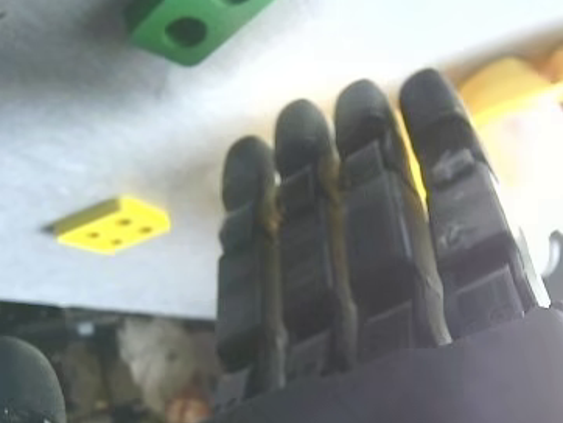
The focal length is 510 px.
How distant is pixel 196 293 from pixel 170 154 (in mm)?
208

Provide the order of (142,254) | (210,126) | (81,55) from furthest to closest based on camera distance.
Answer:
(142,254) > (210,126) > (81,55)

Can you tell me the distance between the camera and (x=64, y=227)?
0.232 metres

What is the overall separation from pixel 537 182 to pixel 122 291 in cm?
25.5

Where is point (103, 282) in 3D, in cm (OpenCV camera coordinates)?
(-10.9, 4.4, 31.6)

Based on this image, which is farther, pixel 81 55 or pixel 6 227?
pixel 6 227

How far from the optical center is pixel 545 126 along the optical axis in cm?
20.4

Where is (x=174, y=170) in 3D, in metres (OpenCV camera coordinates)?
(-0.044, -0.016, 0.221)

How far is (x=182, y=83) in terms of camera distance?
6.85 inches

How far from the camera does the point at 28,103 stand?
0.161 metres

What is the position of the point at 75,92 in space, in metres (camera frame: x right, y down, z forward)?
(-0.061, -0.035, 0.163)

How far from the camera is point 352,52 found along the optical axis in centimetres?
18.5

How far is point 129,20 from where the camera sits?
13.9 centimetres

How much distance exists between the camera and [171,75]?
16.9 centimetres

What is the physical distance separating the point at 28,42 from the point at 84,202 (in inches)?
3.67

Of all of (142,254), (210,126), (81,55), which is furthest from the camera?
(142,254)

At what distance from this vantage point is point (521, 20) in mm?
198

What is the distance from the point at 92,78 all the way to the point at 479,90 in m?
0.146

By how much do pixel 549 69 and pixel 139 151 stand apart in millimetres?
165

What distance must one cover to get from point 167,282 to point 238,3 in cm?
24.7

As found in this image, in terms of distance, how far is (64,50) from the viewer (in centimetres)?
14.7

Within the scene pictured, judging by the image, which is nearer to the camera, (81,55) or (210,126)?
(81,55)
